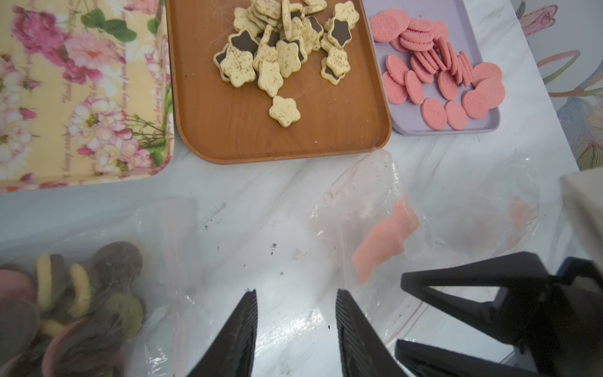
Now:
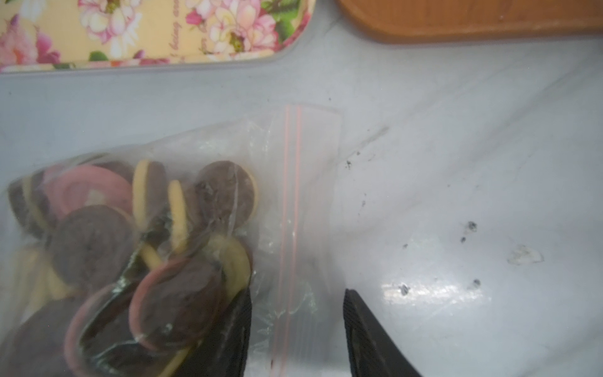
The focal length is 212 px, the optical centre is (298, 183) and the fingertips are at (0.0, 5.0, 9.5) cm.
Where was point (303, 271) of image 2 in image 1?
[187, 299]
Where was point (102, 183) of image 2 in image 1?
[3, 281]
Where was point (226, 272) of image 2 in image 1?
[123, 318]
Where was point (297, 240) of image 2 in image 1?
[179, 280]
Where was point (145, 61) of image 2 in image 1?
[45, 185]
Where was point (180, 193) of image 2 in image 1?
[82, 271]
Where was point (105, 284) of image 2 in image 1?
[12, 357]
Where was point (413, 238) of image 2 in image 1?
[247, 260]
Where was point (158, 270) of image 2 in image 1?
[63, 333]
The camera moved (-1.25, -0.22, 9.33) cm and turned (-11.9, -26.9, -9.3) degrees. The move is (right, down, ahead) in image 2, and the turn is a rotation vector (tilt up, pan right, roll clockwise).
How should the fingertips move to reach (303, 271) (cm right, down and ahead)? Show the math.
In image 1: (187, 299)
Lens distortion: small, but non-square pixels can throw off triangulation
Estimated depth ≈ 10.2 cm
Right of the camera ≈ 0.2 cm
Down from the camera ≈ 4.0 cm
Offset = (right, down, depth) - fingertips = (0.2, 4.0, 10.2) - (0.0, 5.0, 9.5) = (0.2, -1.0, 0.7) cm
If I closed now, would that point be between the fingertips? maybe
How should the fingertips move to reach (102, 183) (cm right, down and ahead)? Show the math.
In image 1: (3, 281)
Lens distortion: small
Without the rotation = (3, 281) rotated by (11.9, 26.9, 9.3) degrees = (189, 184)
Parallax in x = 189 - 102 = 87 px
Pixels from centre = 189 - 298 = -109 px
Depth = (focal length * move right - pixels from centre * move ahead) / parallax = (212 * (-1.25) - (-109) * 9.33) / 87 = (-265 - (-1016.97)) / 87 = 751.97 / 87 = 8.6 cm
Right of the camera = (x - centre x) * depth / focal length = (102 - 298) * 8.6 / 212 = -8.0 cm
Down from the camera = (y - centre y) * depth / focal length = (183 - 183) * 8.6 / 212 = 0.0 cm
Offset = (right, down, depth) - fingertips = (-8.0, 0.0, 8.6) - (0.0, 5.0, 9.5) = (-8.0, -5.0, -0.9) cm
If I closed now, would that point be between the fingertips? no
